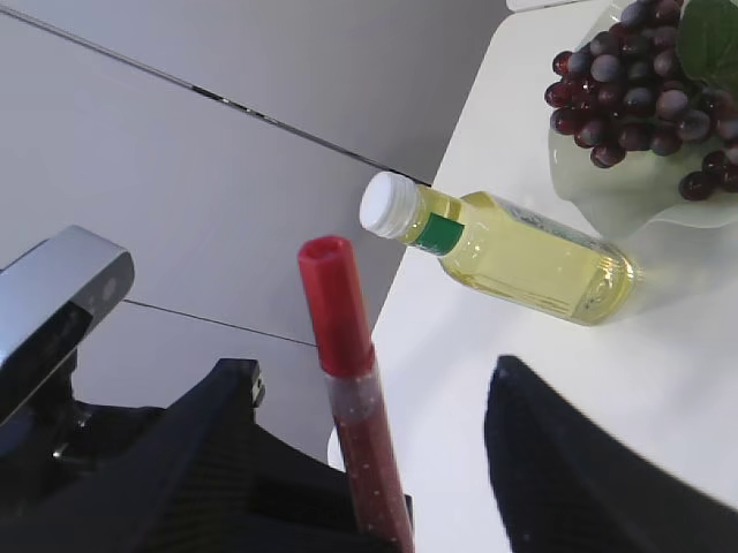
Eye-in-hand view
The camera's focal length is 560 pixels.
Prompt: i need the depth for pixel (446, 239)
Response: 37.2 centimeters

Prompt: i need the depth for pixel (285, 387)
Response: 118.7 centimeters

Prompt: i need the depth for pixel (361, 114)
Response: 102.0 centimeters

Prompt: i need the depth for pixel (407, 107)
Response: 104.2 centimeters

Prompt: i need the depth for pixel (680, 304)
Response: 37.8 centimeters

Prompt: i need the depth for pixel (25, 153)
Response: 87.8 centimeters

